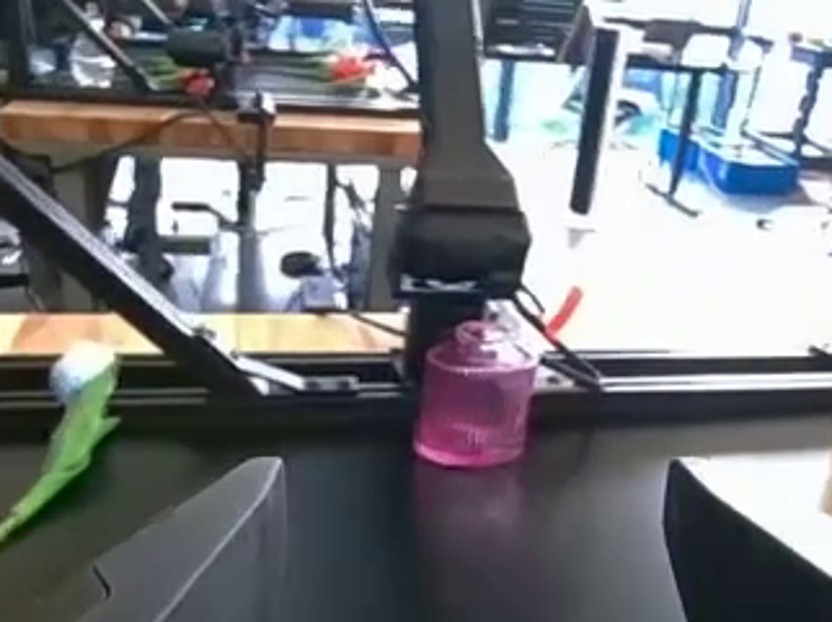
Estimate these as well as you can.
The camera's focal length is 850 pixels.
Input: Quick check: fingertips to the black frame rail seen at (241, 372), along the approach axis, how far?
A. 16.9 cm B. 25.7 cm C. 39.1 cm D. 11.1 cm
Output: C. 39.1 cm
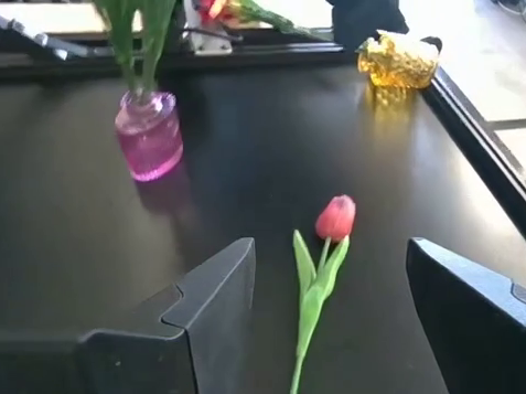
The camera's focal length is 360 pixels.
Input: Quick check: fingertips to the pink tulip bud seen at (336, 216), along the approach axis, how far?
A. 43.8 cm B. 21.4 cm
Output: B. 21.4 cm
